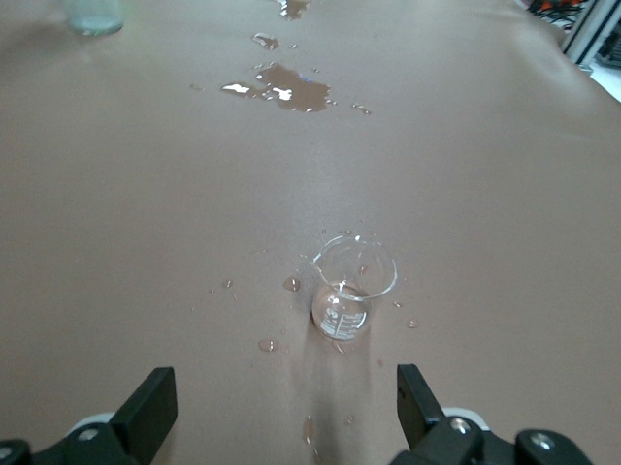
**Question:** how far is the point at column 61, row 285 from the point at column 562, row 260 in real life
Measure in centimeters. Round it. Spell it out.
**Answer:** Forty-two centimetres

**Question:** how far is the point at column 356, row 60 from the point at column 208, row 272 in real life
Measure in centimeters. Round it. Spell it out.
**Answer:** Forty-three centimetres

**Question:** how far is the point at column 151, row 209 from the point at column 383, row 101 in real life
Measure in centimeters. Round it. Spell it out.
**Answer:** Thirty-three centimetres

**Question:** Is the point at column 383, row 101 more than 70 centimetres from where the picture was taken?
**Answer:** No

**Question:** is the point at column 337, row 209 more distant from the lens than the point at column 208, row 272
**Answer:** Yes

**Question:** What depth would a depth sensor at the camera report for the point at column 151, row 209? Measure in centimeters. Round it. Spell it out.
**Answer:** Thirty-three centimetres

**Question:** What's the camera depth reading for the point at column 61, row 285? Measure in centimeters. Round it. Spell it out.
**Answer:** Twenty-seven centimetres

